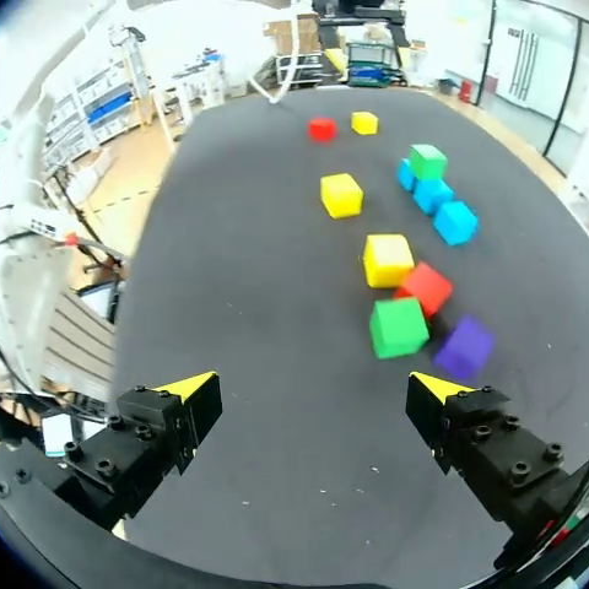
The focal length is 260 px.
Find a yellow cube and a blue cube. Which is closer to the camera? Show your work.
Yellow cube: at (387, 258), depth ≈ 18.7 cm
Blue cube: at (455, 221), depth ≈ 21.6 cm
Compare the depths: 18.7 < 21.6
Closer: yellow cube
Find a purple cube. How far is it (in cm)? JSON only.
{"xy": [466, 350], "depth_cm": 14.5}
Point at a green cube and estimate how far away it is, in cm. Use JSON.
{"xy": [428, 162], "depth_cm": 22.9}
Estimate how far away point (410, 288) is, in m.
0.172
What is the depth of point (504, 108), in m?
2.865
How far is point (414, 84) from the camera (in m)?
3.299
